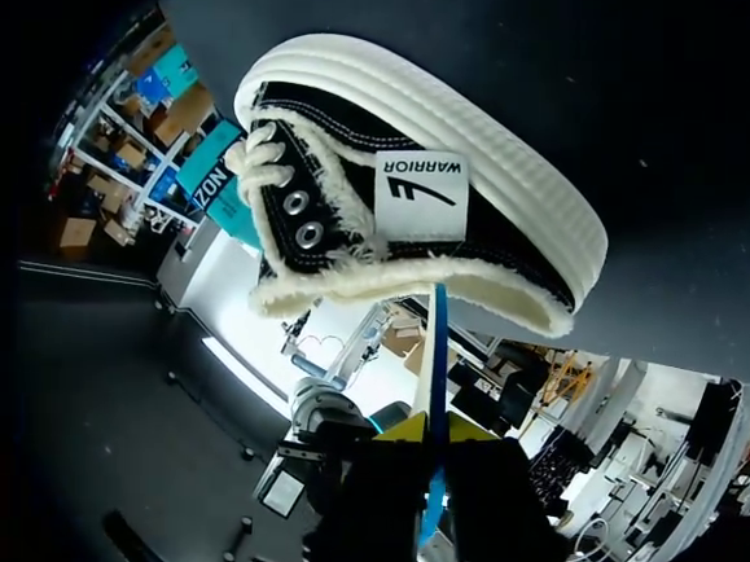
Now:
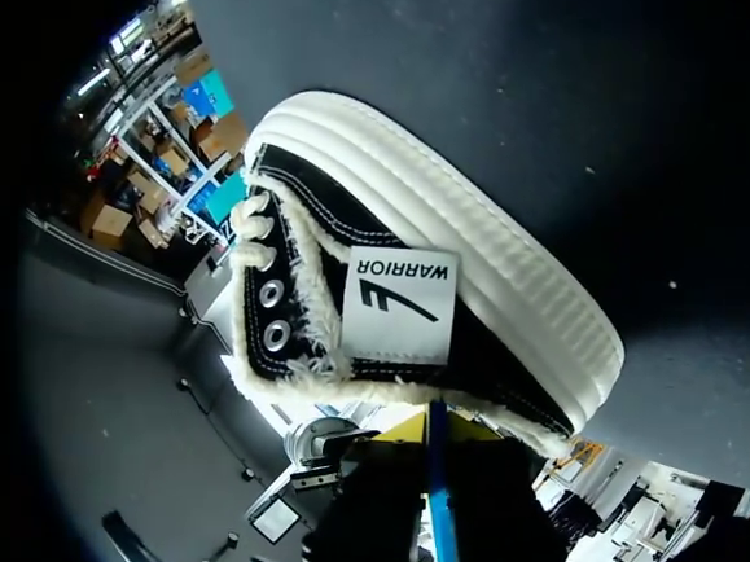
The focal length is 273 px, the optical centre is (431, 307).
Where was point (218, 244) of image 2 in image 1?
[184, 227]
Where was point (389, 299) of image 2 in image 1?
[414, 190]
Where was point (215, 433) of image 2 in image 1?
[210, 419]
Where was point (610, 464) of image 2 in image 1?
[598, 398]
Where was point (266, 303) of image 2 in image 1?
[292, 211]
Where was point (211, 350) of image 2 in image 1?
[193, 335]
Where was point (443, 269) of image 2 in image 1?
[456, 165]
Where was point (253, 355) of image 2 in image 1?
[288, 256]
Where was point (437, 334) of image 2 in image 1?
[456, 216]
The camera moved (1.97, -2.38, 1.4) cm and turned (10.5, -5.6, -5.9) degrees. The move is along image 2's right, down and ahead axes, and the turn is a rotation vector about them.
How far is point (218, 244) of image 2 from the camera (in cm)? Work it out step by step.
Match in image 1: (184, 227)
Lens distortion: too large to triangulate
Depth by eye ≈ 252.2 cm
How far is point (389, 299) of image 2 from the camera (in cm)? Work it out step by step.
Match in image 1: (414, 190)
Lens distortion: too large to triangulate
Depth by eye ≈ 8.6 cm
